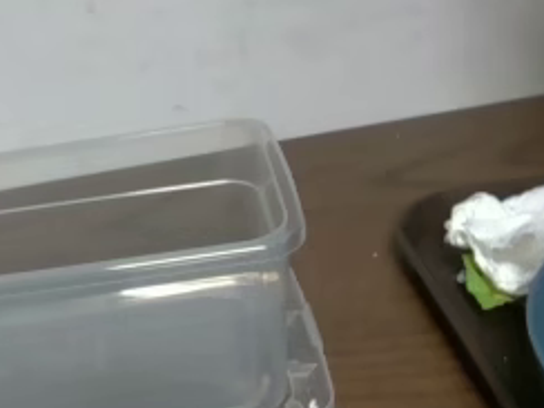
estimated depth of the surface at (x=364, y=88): 62.5 centimetres
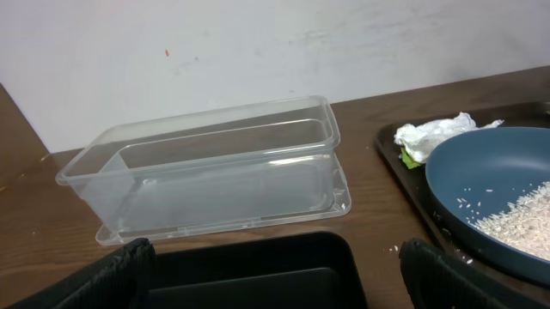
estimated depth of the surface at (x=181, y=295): 26.9 centimetres
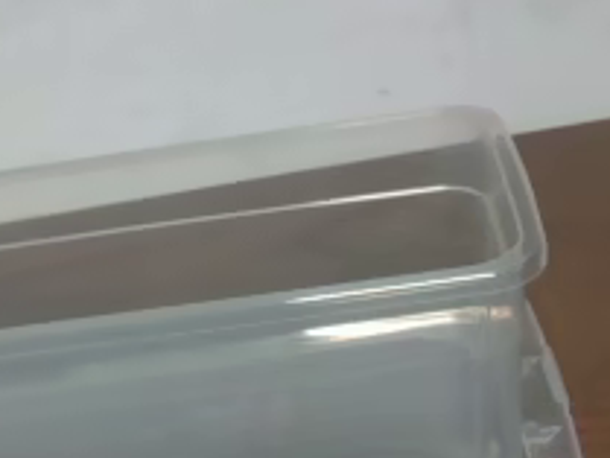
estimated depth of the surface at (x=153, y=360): 28.4 centimetres
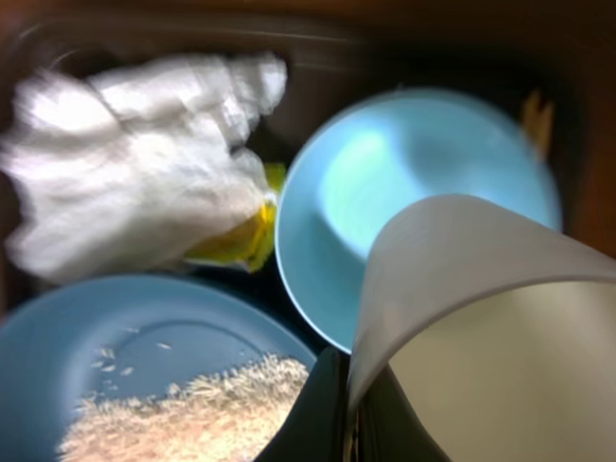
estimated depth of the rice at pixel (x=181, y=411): 25.1 centimetres
